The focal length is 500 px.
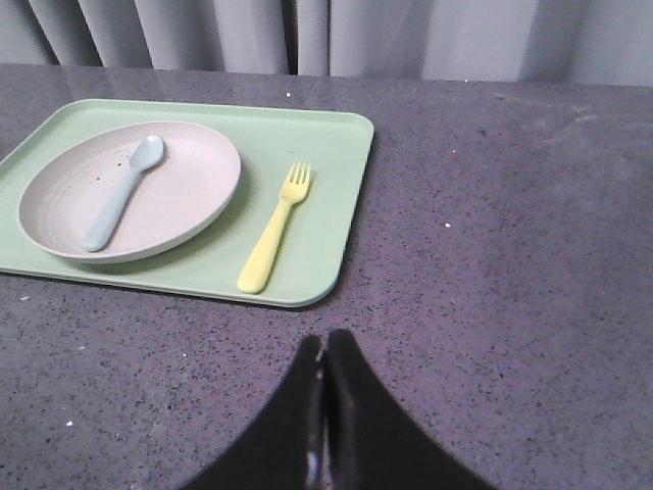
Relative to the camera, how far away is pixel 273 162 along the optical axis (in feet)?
1.675

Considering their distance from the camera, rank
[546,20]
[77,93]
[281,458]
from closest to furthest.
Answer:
1. [281,458]
2. [546,20]
3. [77,93]

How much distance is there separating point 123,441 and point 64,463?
1.39 inches

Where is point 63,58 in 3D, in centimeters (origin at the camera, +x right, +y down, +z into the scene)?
(-37.1, -24.9, 72.3)

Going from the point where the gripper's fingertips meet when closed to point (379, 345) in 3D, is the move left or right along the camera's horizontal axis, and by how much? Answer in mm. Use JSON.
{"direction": "right", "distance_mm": 36}

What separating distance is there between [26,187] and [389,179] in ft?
1.095

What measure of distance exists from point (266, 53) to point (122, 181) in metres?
0.273

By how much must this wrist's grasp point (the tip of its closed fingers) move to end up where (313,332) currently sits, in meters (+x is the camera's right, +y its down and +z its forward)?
(-0.010, 0.039, 0.244)

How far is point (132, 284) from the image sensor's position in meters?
0.389

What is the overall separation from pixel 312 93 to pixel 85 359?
39.6cm

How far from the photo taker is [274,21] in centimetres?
62.7

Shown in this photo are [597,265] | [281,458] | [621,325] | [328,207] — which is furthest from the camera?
[328,207]

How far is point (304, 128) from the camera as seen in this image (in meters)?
0.553

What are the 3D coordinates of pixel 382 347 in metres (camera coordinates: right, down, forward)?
(0.041, 0.079, 0.348)

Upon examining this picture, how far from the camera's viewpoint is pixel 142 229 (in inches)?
17.40

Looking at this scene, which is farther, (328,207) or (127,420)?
(328,207)

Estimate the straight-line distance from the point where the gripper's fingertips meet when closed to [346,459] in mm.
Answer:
48

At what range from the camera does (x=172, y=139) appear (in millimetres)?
530

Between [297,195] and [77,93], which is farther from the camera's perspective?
[77,93]

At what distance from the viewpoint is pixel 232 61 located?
678mm

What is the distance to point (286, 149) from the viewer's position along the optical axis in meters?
0.525

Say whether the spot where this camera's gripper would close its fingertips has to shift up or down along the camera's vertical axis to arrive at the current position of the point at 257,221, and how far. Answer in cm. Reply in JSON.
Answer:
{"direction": "up", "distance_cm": 4.3}

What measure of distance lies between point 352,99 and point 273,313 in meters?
0.319

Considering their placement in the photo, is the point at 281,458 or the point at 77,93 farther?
the point at 77,93

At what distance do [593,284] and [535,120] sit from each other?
0.743 ft

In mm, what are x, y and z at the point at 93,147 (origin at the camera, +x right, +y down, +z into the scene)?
(-235, -87, 517)

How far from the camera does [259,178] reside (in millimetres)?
494
